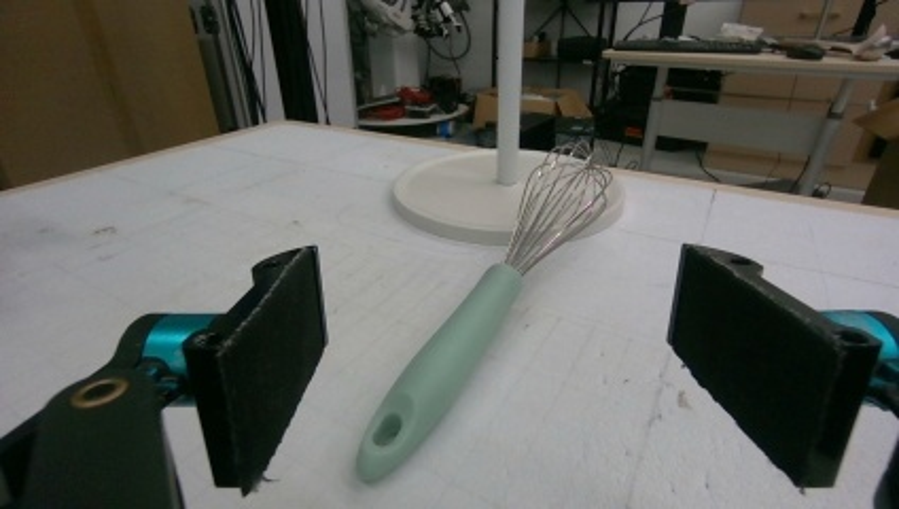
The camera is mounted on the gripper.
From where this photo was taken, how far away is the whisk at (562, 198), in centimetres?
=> 37.6
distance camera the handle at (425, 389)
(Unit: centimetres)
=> 18.7
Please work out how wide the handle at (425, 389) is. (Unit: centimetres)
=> 2.6
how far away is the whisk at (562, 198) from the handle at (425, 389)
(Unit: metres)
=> 0.237
